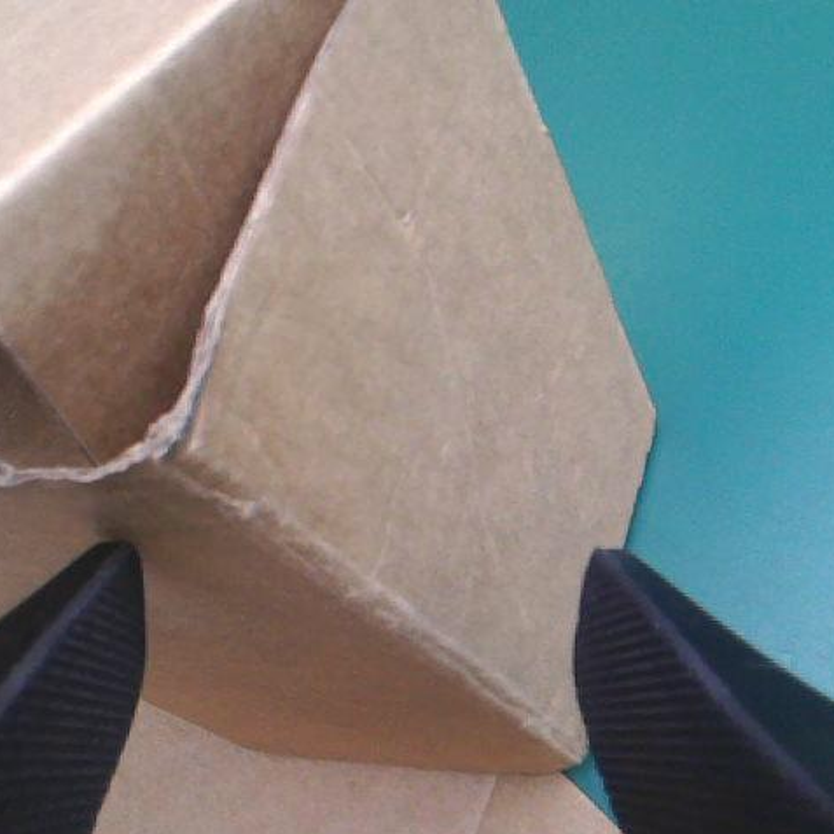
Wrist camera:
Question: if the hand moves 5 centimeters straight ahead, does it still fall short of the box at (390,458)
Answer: no

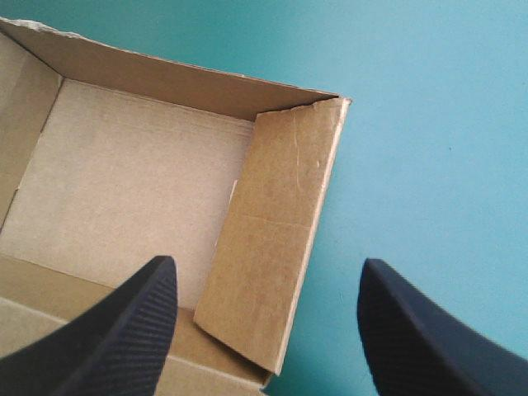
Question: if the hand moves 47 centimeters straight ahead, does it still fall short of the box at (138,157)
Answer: no

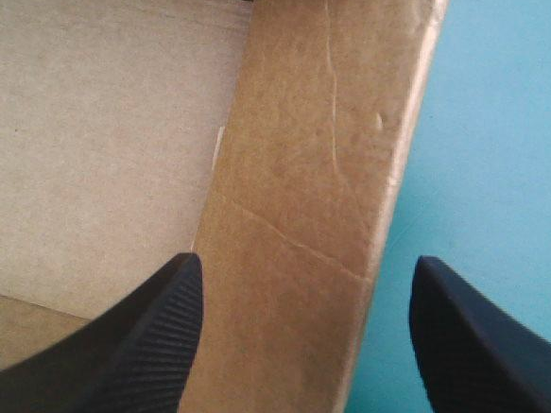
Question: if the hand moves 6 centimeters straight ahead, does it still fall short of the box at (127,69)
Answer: yes

